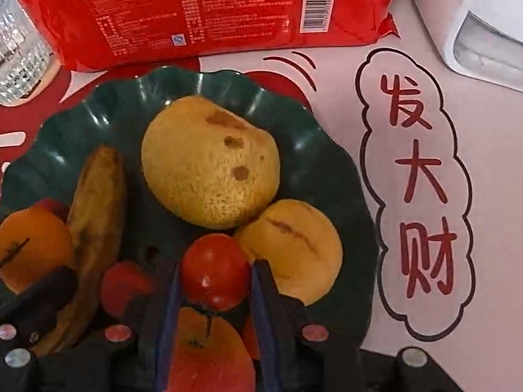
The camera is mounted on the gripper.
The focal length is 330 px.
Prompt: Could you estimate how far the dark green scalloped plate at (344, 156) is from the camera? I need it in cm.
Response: 17.7 centimeters.

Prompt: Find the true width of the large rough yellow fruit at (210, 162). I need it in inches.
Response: 2.7 inches.

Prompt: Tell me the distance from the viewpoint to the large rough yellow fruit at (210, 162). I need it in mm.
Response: 141 millimeters.

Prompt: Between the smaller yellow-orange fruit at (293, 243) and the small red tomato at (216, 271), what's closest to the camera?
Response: The small red tomato.

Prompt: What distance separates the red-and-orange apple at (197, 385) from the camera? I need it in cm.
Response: 10.9 centimeters.

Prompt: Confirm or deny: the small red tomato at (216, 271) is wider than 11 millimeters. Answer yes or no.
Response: Yes.

